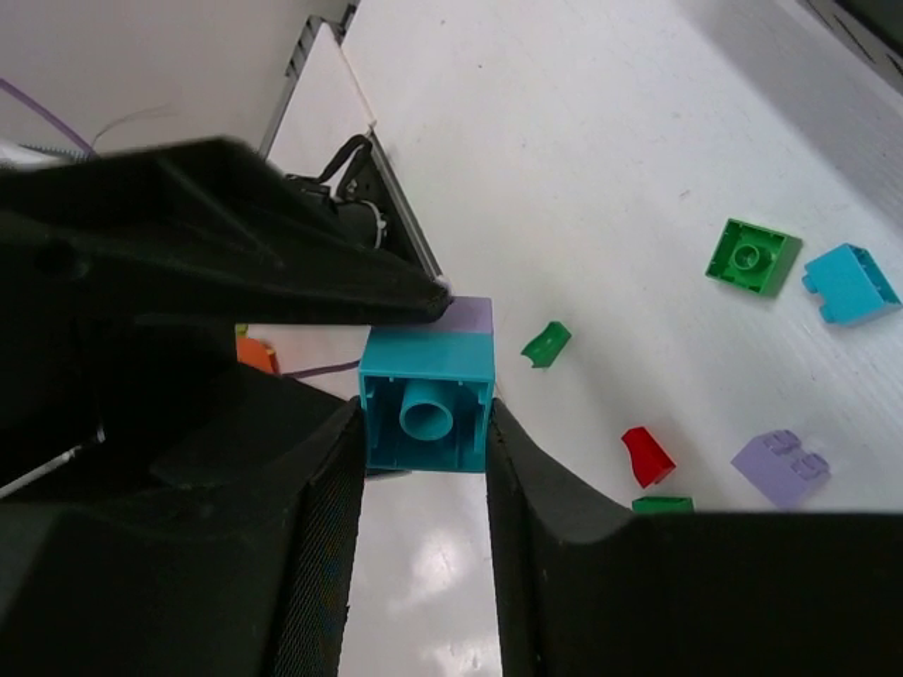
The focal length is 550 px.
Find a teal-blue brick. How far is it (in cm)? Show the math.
Pixel: (428, 380)
Endpoints: (422, 468), (429, 329)
Size in pixels = √((429 − 422)² + (468 − 329)²) = 139 px
Physical size ≈ 3.7 cm
Depth = focal length × physical size ÷ size in pixels = 550 × 3.7 ÷ 139 = 14.6 cm
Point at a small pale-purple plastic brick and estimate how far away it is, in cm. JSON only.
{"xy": [776, 461], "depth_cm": 26.2}
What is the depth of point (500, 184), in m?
0.446
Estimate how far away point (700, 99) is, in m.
0.318
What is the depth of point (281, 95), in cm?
76.7
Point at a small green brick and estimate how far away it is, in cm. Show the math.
Pixel: (754, 257)
Endpoints: (719, 245), (789, 270)
Size in pixels = √((789 − 719)² + (270 − 245)²) = 74 px
Physical size ≈ 3.6 cm
Depth = focal length × physical size ÷ size in pixels = 550 × 3.6 ÷ 74 = 26.8 cm
